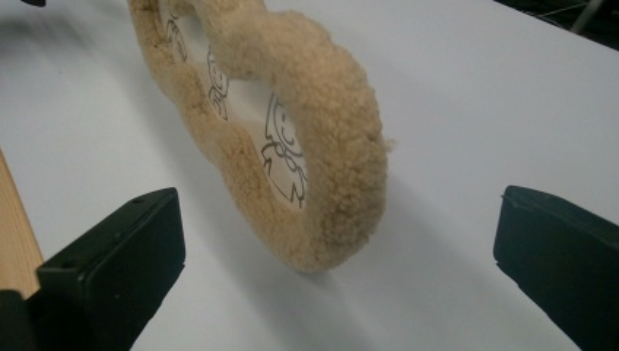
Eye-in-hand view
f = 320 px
Q1. Depth ordering question: point (227,199) in front of point (317,170) relative to the camera? Answer yes or no.
A1. No

Q2. how far is point (227,199) from point (549,302) in real life
A2. Around 19.2 centimeters, point to point.

Q3. Between point (486,332) and point (435,50), what's closest to the camera?
A3. Closer: point (486,332)

